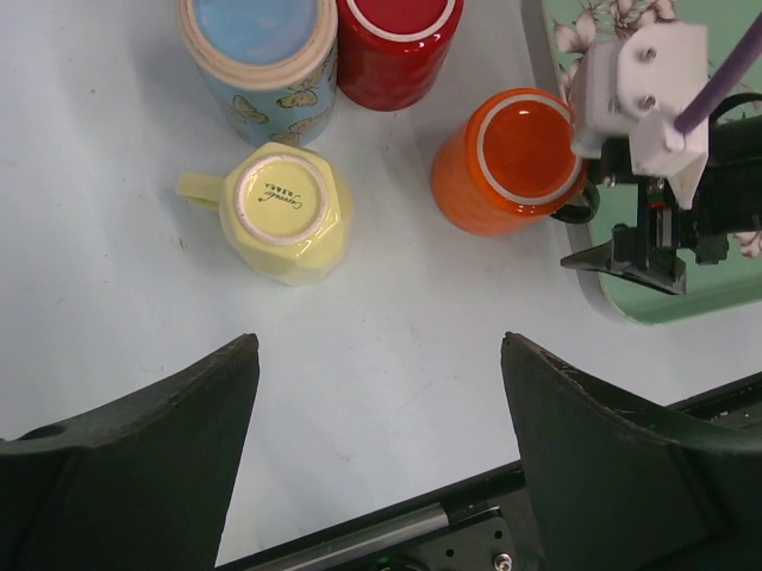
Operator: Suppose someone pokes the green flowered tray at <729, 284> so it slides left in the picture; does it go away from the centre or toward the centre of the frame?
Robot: toward the centre
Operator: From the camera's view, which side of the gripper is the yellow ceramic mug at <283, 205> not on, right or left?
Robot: right
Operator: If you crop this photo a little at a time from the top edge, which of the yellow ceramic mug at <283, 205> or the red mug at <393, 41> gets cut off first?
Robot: the red mug
